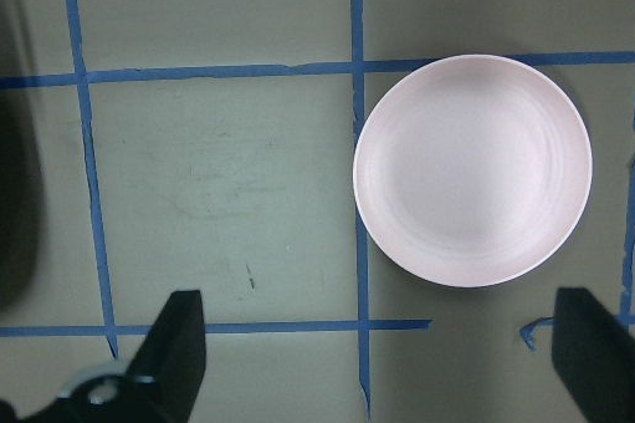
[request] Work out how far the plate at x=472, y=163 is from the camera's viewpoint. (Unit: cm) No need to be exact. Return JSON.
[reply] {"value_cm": 51}
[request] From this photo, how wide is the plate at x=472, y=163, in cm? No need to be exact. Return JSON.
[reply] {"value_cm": 20}
